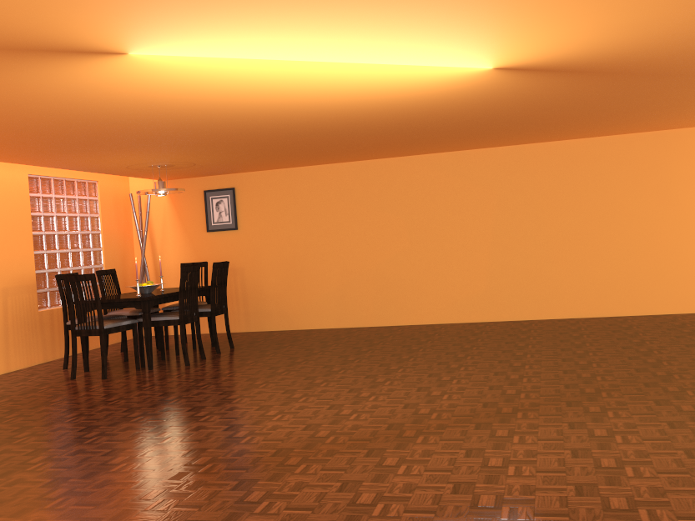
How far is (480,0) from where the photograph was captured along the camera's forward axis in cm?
256

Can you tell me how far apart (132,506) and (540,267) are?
206 inches

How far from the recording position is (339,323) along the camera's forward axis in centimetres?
773

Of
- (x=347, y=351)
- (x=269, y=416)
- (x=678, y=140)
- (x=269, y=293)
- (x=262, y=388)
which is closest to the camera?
(x=269, y=416)

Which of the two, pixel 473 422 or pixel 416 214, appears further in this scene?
pixel 416 214

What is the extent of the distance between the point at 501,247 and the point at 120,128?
3.99 metres

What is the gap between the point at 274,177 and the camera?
7846 mm

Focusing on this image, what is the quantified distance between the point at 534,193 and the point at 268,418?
13.7 ft

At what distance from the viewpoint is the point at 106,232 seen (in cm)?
782

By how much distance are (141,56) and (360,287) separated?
490 centimetres

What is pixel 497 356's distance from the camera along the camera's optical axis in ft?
17.4

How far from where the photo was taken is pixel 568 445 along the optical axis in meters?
3.06

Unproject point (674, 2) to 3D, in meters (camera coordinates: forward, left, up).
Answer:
(2.74, -1.23, 0.97)

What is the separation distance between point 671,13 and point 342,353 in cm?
377

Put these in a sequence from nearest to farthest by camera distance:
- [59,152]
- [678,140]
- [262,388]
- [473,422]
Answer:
[473,422] → [262,388] → [59,152] → [678,140]

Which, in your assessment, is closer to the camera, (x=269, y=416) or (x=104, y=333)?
(x=269, y=416)

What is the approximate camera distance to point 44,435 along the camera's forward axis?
155 inches

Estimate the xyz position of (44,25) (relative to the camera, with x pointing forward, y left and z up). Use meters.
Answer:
(2.50, 1.03, 0.80)

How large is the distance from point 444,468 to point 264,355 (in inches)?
137

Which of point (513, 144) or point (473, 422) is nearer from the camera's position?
point (473, 422)

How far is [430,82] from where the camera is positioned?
12.8ft

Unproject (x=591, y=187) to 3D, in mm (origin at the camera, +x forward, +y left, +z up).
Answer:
(7009, -2327, 699)

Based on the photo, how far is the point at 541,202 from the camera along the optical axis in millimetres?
7138
